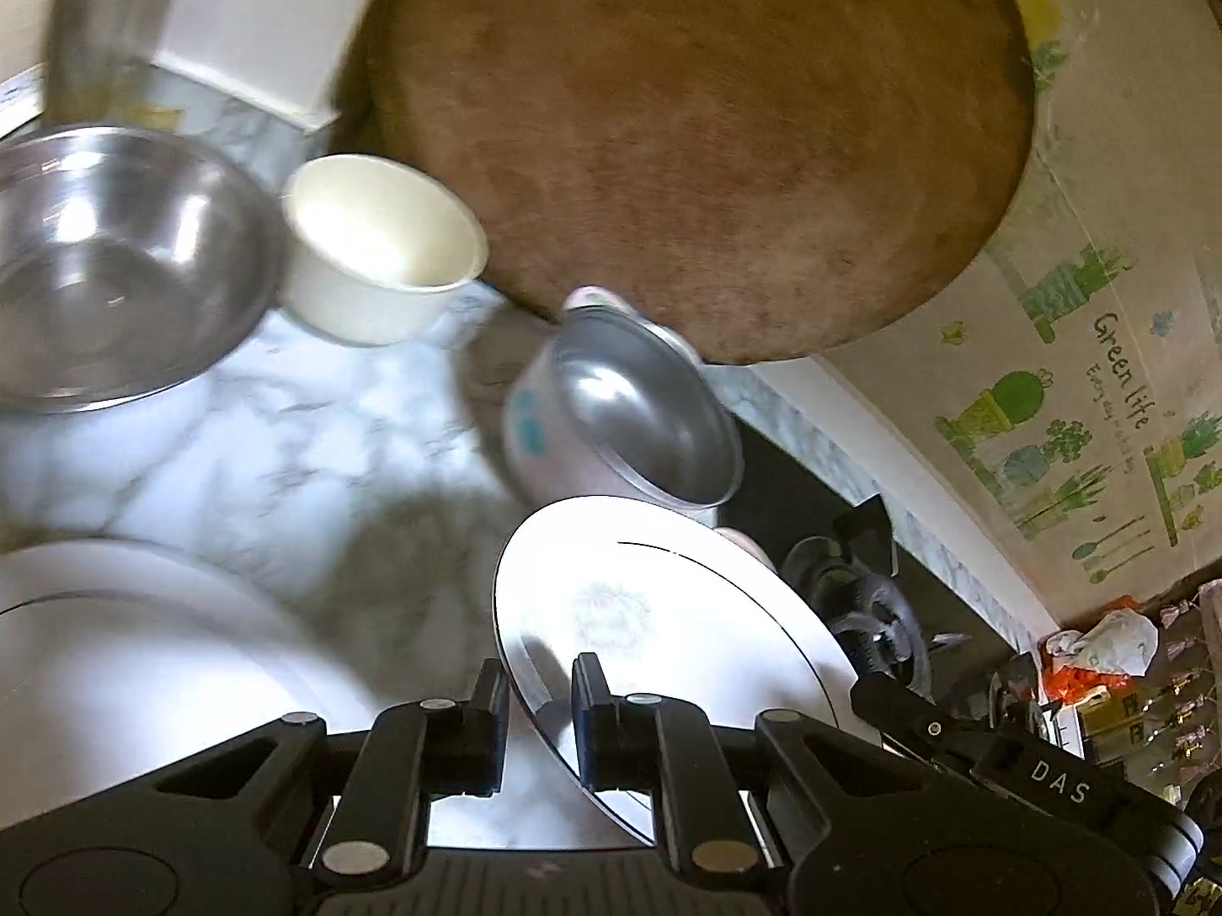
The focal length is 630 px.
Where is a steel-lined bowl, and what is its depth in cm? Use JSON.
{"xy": [633, 413], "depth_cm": 36.3}
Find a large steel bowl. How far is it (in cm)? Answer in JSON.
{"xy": [76, 263], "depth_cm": 23.4}
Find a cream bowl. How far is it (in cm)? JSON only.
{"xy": [380, 242], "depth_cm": 33.7}
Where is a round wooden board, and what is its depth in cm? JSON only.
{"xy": [701, 139], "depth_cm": 29.0}
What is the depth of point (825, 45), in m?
0.226
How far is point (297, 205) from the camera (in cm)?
27.8
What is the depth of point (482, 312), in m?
0.388
